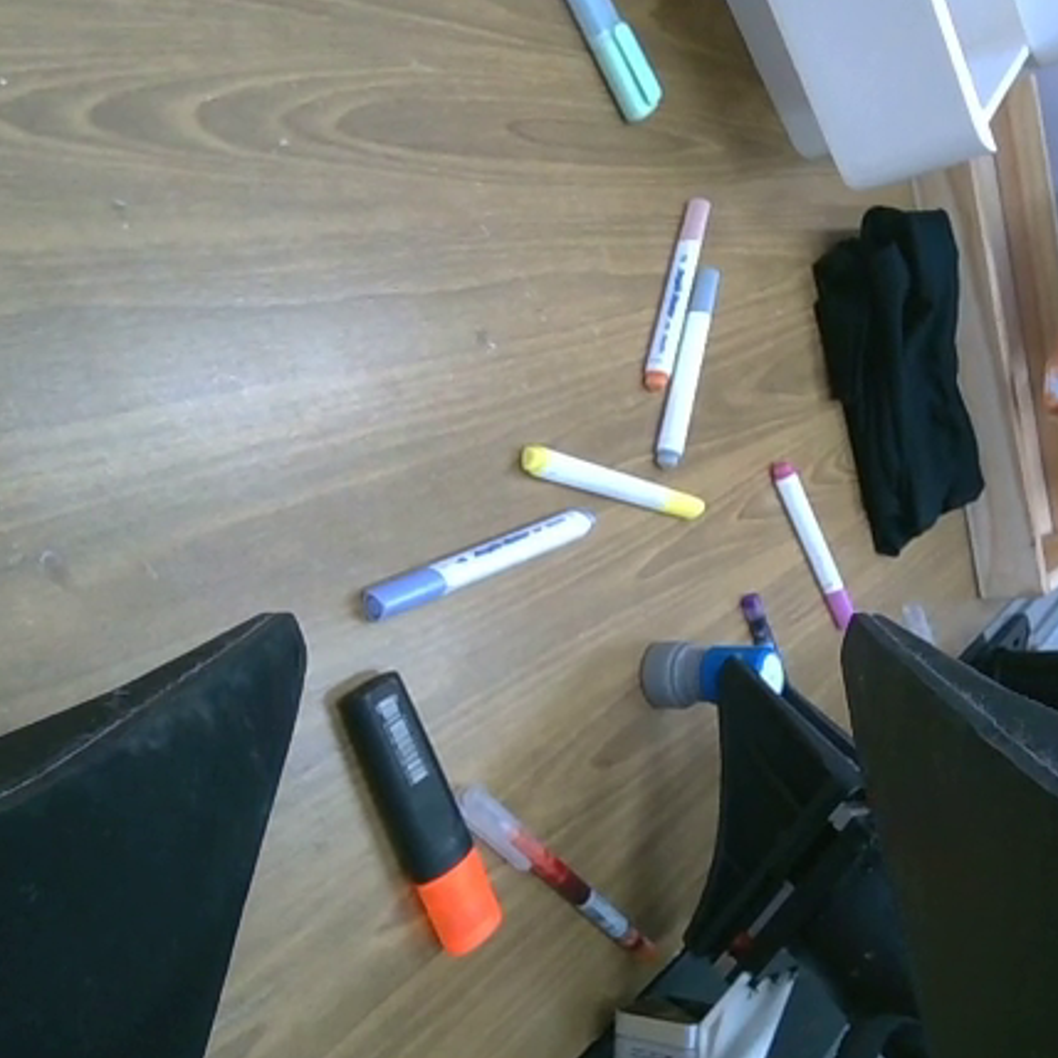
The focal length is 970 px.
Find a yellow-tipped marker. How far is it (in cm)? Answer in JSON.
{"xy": [542, 463], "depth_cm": 41.7}
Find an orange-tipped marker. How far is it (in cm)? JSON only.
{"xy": [695, 218], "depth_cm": 53.1}
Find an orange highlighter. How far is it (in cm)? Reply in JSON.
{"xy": [426, 829], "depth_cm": 34.4}
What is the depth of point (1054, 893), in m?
0.081
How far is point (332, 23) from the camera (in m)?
0.368
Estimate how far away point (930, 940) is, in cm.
11.3
